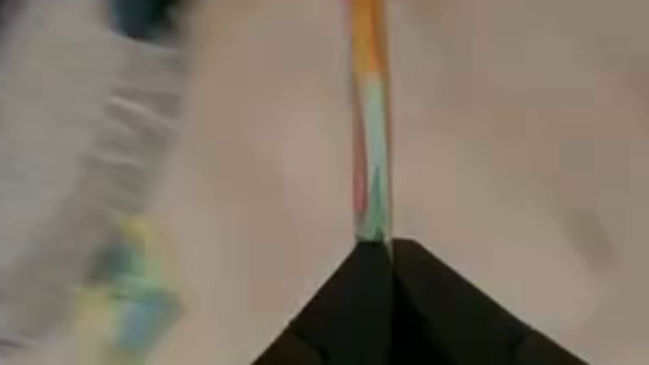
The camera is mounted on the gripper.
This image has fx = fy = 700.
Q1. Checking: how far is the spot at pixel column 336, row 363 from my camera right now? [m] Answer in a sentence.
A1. The distance between the lens and the spot at pixel column 336, row 363 is 0.068 m.

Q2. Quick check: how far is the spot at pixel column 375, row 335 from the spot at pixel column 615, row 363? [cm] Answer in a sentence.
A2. Measured point to point, the spot at pixel column 375, row 335 and the spot at pixel column 615, row 363 are 16.8 cm apart.

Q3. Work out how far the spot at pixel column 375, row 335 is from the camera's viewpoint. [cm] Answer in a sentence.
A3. The distance from the camera to the spot at pixel column 375, row 335 is 7.4 cm.

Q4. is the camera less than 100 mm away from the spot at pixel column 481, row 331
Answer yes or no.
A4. Yes

